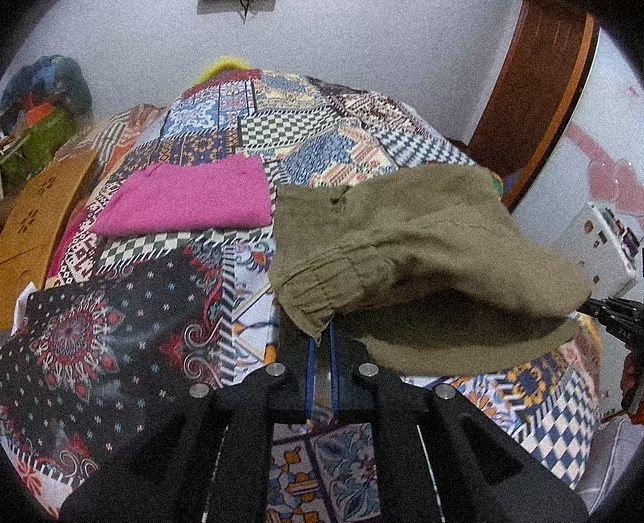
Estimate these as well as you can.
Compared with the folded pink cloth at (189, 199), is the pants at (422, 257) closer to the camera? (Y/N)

Y

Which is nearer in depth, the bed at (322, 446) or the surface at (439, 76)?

The bed at (322, 446)

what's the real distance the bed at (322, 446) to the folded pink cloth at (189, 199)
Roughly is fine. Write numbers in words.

Twenty-nine centimetres

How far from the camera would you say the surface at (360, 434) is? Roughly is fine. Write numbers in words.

Twelve centimetres

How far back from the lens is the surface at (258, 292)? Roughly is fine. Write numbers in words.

Twenty-two centimetres

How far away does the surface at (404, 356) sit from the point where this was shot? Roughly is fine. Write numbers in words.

Fourteen centimetres

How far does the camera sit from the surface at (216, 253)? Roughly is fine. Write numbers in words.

Twenty-three centimetres

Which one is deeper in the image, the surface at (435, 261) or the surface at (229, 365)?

The surface at (229, 365)

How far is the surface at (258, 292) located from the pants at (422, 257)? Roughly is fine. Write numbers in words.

Fifteen centimetres

